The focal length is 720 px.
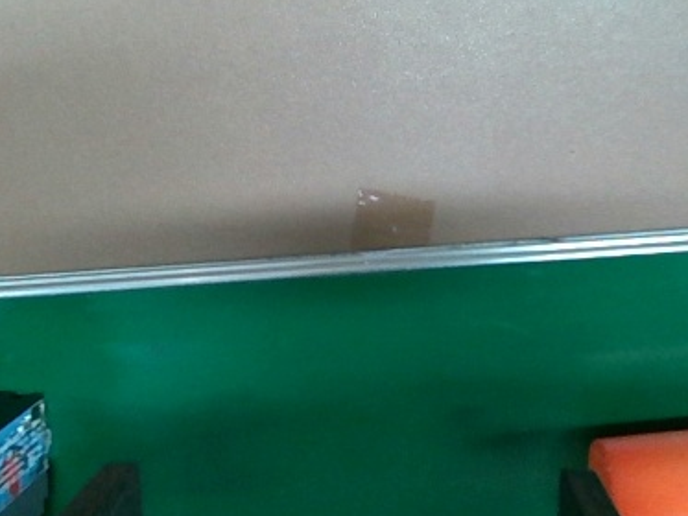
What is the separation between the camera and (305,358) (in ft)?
0.70

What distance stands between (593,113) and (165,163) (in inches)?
6.39

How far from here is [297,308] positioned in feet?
0.69

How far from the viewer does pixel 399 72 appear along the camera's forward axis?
259 millimetres

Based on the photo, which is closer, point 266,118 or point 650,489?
point 650,489

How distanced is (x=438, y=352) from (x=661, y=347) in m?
0.06

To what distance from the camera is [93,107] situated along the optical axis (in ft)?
0.91

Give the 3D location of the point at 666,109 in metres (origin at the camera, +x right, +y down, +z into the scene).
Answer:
(0.117, -0.054, 0.248)

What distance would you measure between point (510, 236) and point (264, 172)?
96 millimetres

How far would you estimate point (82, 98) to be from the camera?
27.8 cm

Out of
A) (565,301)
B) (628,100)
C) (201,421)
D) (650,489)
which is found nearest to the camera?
(650,489)

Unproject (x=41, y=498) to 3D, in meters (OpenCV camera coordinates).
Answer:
(-0.091, 0.073, 0.226)

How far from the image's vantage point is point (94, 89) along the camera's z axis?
277mm

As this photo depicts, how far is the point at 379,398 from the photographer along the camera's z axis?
21.2 cm

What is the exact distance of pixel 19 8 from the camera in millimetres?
274

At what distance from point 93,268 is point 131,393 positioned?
8.7cm

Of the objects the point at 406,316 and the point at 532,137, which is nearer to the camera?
the point at 406,316

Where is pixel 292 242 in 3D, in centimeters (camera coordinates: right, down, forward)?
(-1.9, -0.6, 27.9)

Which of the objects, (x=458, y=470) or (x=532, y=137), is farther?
(x=532, y=137)

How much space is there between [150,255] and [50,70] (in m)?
0.08

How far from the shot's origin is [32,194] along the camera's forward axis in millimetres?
289

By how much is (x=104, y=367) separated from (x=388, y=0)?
157 millimetres

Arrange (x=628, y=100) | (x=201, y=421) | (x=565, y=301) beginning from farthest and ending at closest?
(x=628, y=100) → (x=201, y=421) → (x=565, y=301)
